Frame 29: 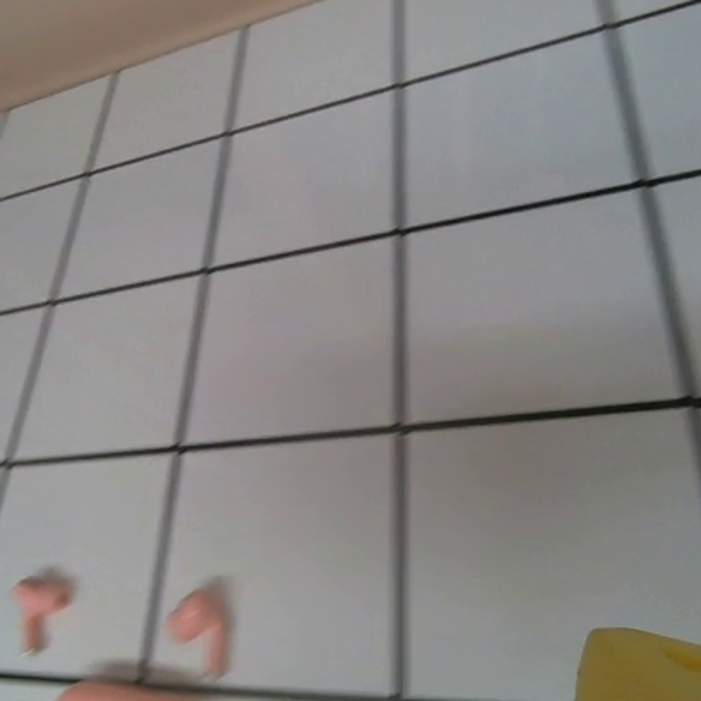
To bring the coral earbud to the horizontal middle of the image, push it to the right.
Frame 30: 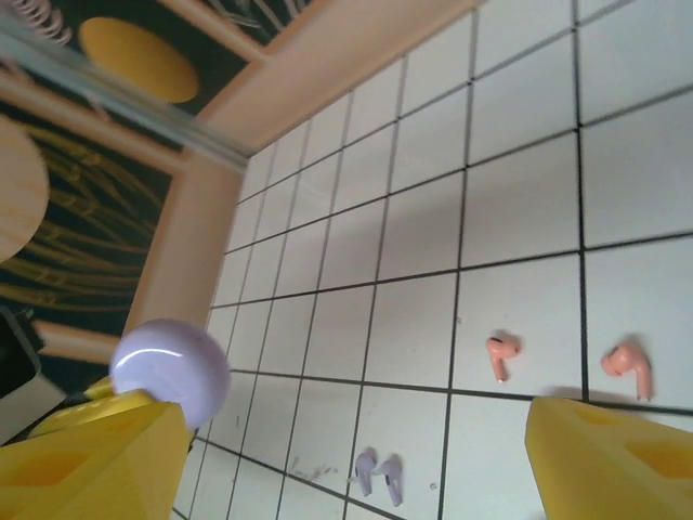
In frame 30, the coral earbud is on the right.
